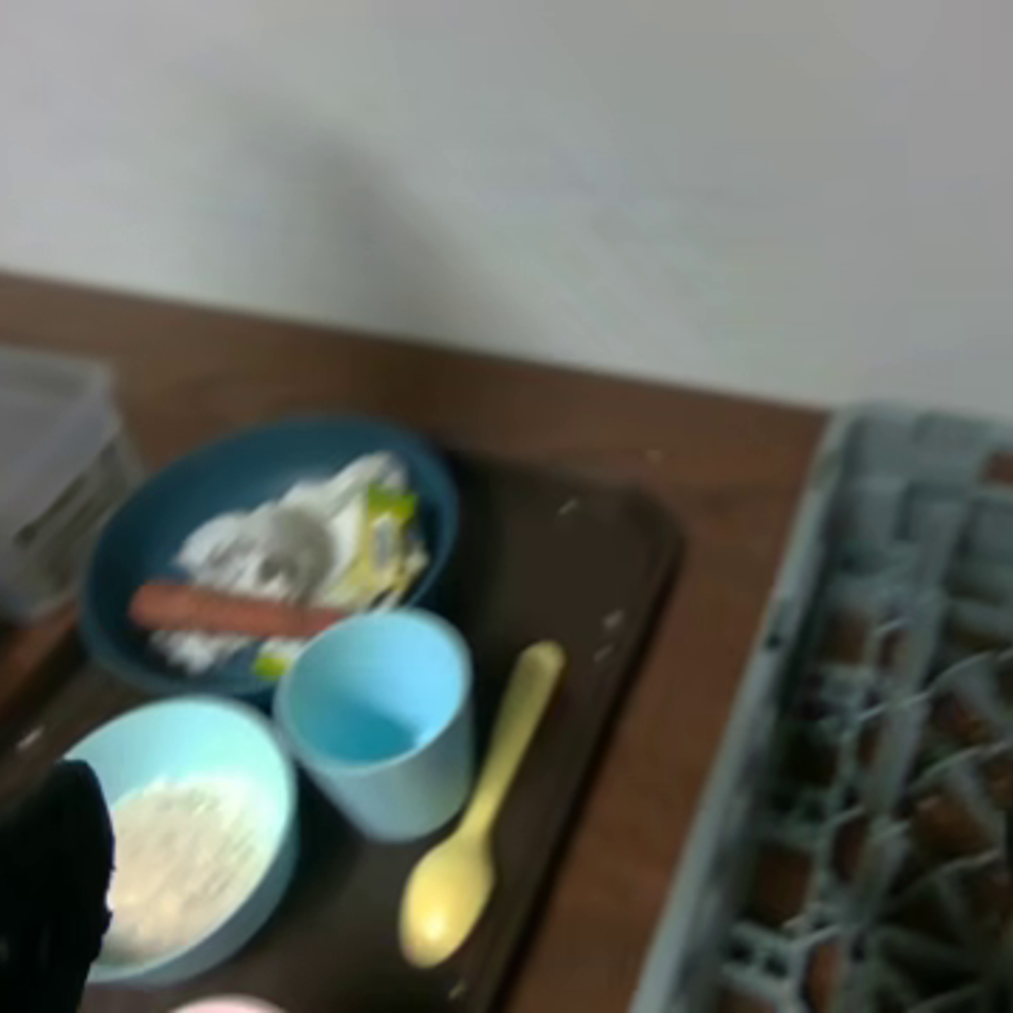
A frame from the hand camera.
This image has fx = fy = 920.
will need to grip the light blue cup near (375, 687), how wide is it About 3.0 inches.
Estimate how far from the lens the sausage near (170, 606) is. About 18.9 inches.
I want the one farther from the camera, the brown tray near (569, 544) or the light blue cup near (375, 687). The brown tray.
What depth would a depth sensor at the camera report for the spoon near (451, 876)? About 15.3 inches.
